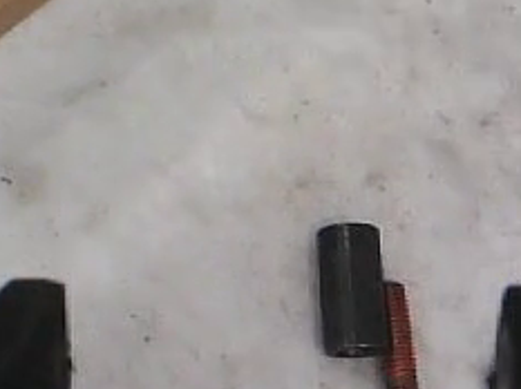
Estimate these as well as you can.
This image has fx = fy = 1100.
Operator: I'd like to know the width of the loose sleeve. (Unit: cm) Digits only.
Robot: 1.8
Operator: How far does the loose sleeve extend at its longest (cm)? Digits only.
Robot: 3.5
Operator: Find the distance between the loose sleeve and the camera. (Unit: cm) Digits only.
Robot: 29.5
